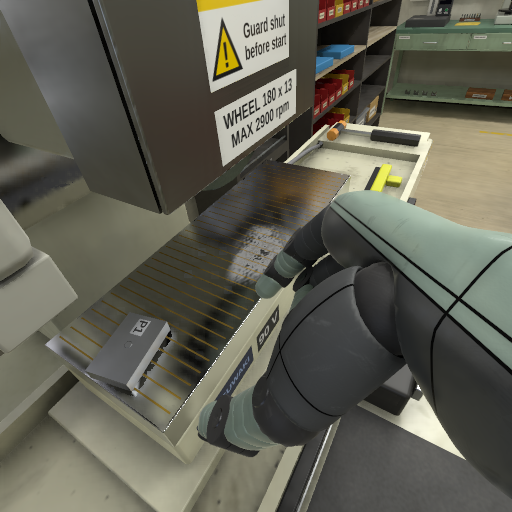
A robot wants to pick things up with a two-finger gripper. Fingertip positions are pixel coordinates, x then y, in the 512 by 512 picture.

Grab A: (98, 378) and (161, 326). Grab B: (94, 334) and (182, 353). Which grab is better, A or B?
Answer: B

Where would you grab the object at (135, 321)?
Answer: [[102, 342], [163, 360]]

